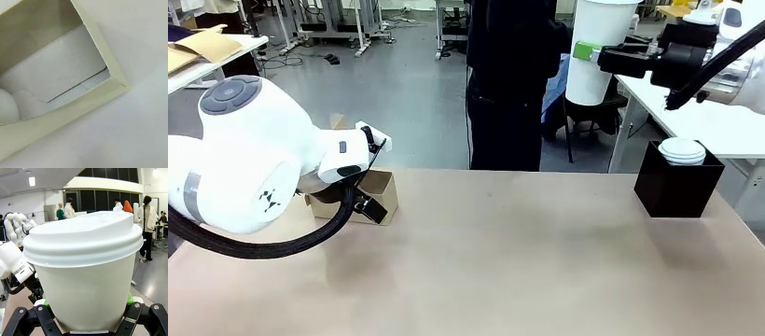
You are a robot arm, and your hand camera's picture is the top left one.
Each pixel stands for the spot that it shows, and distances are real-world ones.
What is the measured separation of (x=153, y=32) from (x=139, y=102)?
69mm

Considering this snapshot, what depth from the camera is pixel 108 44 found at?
0.255 metres

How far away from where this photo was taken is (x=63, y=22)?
24.1 centimetres

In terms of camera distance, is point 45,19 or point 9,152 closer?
point 45,19

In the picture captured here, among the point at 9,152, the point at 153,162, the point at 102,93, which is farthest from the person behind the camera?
the point at 9,152

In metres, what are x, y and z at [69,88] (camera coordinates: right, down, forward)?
(-0.015, 0.004, 0.261)

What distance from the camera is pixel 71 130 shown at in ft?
0.835

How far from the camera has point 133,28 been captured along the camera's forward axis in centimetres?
24.9

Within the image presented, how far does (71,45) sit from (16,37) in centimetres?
6.2

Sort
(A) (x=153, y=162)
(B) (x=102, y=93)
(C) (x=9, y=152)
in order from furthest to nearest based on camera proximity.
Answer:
(C) (x=9, y=152) > (A) (x=153, y=162) > (B) (x=102, y=93)

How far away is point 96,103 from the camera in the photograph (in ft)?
0.744

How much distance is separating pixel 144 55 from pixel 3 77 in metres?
0.156

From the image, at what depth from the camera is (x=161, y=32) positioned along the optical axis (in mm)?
240

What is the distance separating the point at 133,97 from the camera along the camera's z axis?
24.0 centimetres

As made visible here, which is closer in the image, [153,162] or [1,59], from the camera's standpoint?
[153,162]

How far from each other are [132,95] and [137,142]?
44mm

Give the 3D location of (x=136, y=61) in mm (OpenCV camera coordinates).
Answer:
(49, -21, 244)

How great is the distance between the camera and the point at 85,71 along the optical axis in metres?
0.258

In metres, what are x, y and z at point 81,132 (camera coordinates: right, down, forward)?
(-0.003, 0.046, 0.251)

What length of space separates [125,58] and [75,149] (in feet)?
0.330

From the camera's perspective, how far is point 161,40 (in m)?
0.239

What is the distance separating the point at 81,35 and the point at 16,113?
10.4 centimetres
